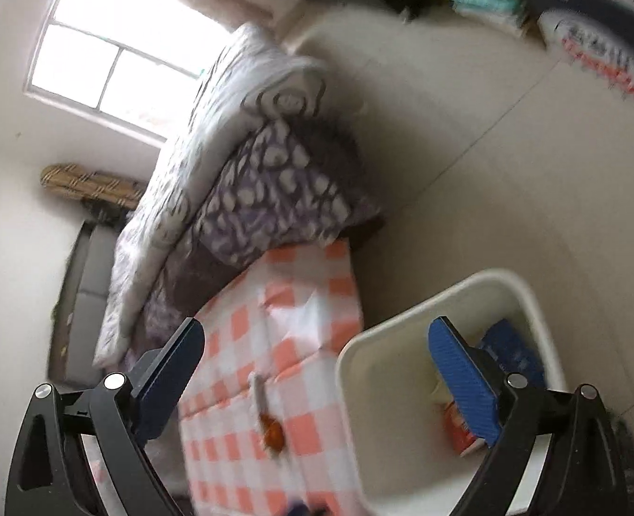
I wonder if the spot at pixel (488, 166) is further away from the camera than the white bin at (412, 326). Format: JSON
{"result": true}
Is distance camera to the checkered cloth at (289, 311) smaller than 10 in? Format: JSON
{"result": false}
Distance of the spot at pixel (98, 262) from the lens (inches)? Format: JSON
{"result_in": 74.5}
